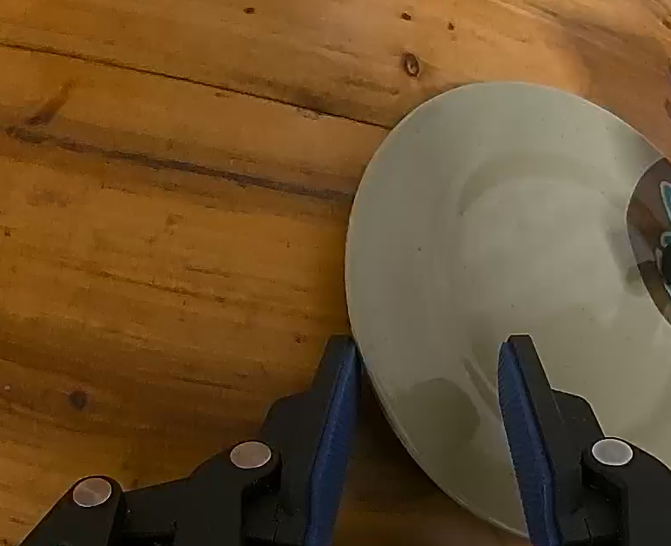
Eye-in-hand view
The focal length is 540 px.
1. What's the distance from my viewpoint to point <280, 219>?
150 millimeters from the camera.
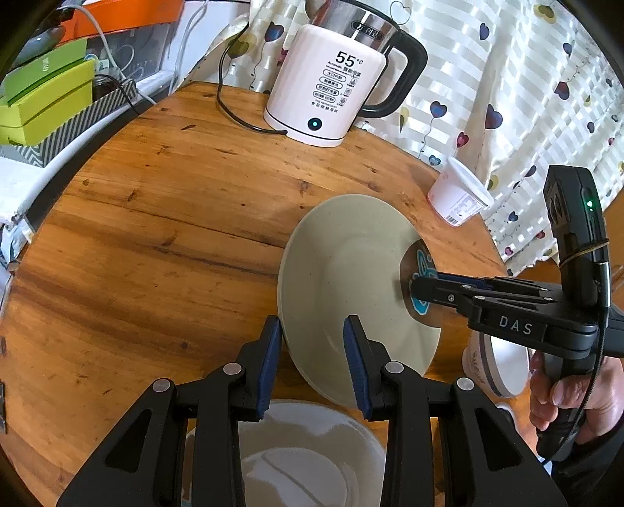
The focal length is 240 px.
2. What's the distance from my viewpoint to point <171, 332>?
140 millimeters from the camera.
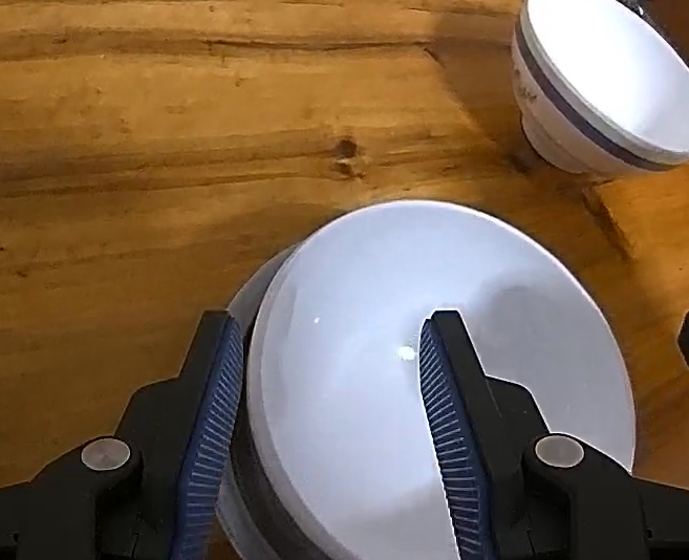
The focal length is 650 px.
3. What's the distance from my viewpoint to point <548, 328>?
190 millimeters from the camera.
